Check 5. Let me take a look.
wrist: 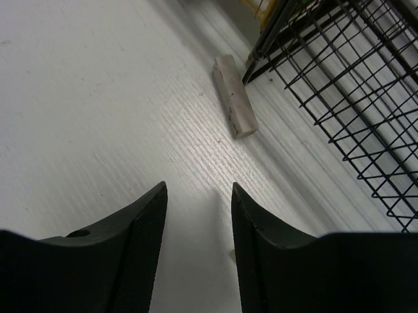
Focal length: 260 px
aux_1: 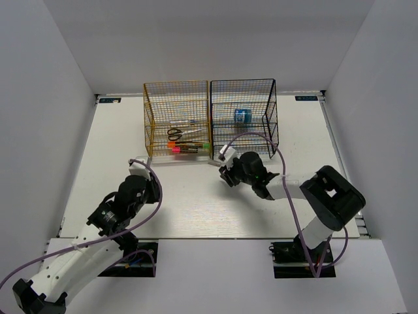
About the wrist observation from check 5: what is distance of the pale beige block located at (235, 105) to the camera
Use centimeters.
16.3 cm
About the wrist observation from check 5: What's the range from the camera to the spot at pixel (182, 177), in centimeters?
17.3 cm
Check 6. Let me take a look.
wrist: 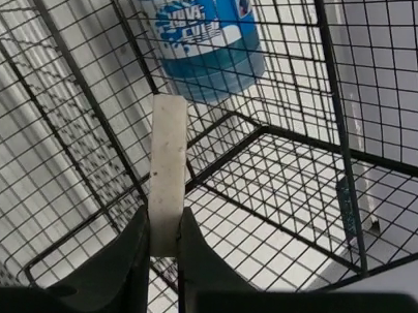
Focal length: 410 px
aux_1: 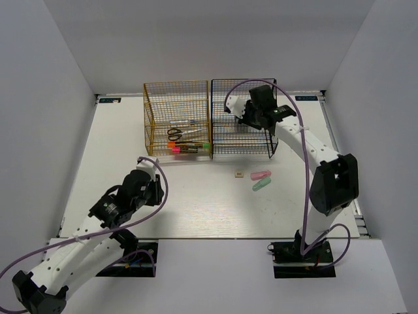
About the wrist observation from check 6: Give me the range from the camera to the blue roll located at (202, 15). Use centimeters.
22.4 cm
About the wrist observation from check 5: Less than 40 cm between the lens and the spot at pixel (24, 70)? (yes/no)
yes
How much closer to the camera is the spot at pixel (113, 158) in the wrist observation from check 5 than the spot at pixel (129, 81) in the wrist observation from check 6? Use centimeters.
13.7 cm
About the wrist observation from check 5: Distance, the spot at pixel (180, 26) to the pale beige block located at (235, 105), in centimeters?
7.9 cm
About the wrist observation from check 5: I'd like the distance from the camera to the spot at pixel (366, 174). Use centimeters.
18.6 cm
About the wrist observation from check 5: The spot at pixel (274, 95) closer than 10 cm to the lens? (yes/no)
no
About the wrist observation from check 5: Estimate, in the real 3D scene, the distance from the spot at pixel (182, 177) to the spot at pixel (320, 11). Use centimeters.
13.7 cm
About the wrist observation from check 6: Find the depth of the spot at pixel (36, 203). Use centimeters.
29.1 cm
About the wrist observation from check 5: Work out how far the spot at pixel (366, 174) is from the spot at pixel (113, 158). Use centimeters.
18.1 cm
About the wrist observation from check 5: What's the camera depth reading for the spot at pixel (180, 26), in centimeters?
18.9 cm
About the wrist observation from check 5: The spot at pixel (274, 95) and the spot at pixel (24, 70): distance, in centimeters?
17.6 cm
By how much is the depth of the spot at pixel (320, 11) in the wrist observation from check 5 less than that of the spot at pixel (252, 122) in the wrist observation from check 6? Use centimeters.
21.5 cm
